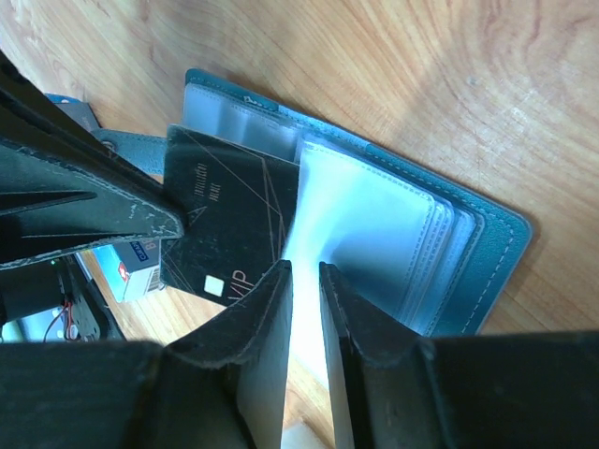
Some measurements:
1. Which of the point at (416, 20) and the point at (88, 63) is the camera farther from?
The point at (88, 63).
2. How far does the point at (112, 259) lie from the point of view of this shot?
253 millimetres.
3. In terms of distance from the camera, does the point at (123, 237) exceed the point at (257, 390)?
Yes.
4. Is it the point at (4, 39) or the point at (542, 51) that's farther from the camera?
The point at (4, 39).
